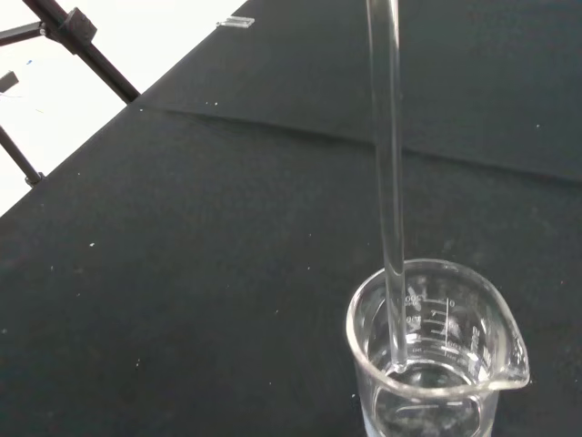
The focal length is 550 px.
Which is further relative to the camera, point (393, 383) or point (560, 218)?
point (560, 218)

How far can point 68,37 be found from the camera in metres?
0.557

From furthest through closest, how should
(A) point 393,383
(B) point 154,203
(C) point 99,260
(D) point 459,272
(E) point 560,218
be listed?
1. (B) point 154,203
2. (C) point 99,260
3. (E) point 560,218
4. (D) point 459,272
5. (A) point 393,383

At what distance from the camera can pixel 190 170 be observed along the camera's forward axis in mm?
487

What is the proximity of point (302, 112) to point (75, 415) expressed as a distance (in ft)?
1.047

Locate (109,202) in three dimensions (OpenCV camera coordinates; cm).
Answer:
(-15.6, -1.4, 47.4)

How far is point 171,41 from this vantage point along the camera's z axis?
2201 mm

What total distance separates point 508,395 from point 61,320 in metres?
0.292

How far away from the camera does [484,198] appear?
40.8 centimetres

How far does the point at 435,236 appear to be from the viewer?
390 millimetres

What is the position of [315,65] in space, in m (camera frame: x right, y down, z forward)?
(0.022, -0.161, 0.579)

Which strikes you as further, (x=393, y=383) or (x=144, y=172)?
(x=144, y=172)

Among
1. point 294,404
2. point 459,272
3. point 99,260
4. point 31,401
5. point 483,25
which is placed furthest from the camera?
point 483,25

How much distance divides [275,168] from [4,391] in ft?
0.834

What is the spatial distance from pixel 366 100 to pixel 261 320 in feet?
0.829

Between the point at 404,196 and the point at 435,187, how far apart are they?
25 mm

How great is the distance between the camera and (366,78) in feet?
1.791

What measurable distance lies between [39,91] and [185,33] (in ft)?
1.977

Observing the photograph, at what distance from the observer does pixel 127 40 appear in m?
2.274

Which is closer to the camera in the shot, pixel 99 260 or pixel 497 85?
pixel 99 260

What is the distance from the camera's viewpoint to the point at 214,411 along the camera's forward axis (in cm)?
32.3

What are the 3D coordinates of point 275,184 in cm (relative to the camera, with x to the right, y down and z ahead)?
(-1.5, -2.9, 45.6)

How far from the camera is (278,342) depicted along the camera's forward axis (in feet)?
1.143
